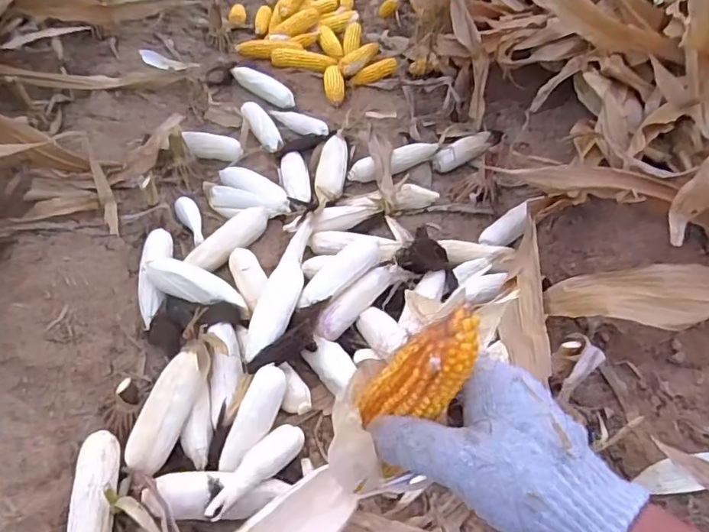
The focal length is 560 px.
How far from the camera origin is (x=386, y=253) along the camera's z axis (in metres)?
1.023

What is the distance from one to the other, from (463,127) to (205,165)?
2.081ft

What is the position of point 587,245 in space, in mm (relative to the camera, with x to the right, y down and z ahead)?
(485, -42, 1164)

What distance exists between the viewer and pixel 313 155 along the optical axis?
129.2 centimetres

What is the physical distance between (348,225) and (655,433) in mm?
645

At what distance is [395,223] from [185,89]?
72.3 cm

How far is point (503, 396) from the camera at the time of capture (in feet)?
1.052

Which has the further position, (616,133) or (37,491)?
(616,133)

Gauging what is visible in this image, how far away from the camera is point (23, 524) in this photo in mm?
734

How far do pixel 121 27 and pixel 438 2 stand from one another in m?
0.935

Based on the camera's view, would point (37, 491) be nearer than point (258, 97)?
Yes

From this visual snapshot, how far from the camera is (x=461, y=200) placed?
1244mm

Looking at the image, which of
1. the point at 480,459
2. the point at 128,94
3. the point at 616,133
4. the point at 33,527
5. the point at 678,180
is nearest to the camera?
the point at 480,459

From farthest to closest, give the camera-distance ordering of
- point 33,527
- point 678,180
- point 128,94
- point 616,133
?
point 128,94
point 616,133
point 678,180
point 33,527

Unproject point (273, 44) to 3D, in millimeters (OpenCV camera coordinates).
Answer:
(-230, -625, 1582)

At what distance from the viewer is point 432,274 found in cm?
106.4

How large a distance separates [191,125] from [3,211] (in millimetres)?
476

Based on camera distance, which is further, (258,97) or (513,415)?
(258,97)

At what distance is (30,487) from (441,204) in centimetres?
89.8

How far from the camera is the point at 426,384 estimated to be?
31.4cm

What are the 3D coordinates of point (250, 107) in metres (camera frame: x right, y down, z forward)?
(-0.257, -0.390, 1.379)

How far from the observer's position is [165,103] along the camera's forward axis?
1414 mm

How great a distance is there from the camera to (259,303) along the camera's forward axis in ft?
3.084
